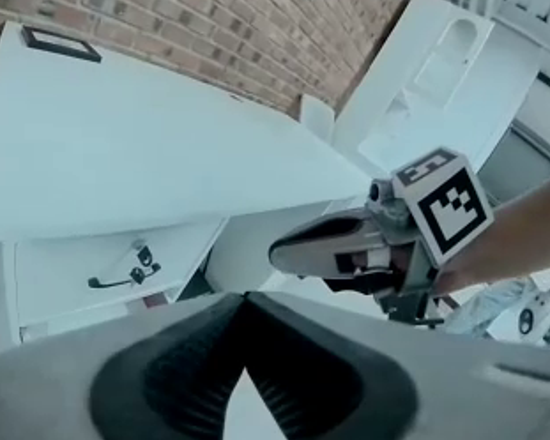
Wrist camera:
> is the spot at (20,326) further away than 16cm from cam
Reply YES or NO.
YES
